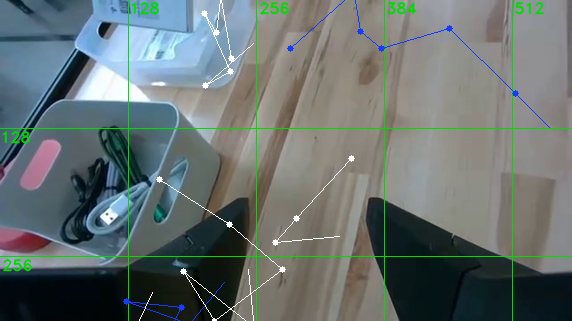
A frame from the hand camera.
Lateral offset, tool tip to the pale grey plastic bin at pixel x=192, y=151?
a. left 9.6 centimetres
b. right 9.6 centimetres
a
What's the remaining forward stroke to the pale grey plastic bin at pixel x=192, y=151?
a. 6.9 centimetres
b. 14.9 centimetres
b
